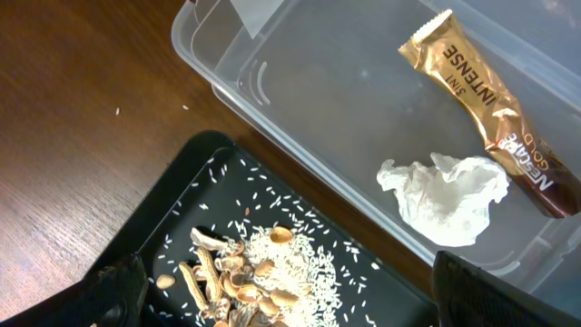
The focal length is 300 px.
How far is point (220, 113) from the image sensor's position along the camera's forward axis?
27.9cm

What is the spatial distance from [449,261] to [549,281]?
235 millimetres

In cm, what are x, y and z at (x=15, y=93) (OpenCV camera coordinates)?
(-28.6, -7.5, 30.3)

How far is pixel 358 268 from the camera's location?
25.8cm

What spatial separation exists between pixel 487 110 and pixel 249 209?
21.1cm

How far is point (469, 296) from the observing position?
76 mm

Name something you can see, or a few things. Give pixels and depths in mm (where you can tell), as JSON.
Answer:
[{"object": "clear tub", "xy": [363, 108]}, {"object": "small black tray", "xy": [182, 218], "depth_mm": 276}, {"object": "wrapper", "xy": [481, 91], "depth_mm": 224}]

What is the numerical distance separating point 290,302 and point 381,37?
0.819 feet

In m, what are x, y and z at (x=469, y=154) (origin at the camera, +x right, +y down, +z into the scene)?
(0.154, -0.009, 0.252)

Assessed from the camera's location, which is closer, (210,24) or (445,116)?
(210,24)

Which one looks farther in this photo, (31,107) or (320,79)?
(31,107)

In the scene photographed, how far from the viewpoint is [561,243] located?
0.787 ft

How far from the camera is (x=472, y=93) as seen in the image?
22.5cm

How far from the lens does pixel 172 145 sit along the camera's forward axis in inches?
11.11

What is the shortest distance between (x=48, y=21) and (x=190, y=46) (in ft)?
0.804

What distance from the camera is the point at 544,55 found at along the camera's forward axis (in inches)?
9.82

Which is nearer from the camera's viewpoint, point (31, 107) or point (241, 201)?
point (241, 201)

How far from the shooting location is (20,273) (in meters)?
0.291
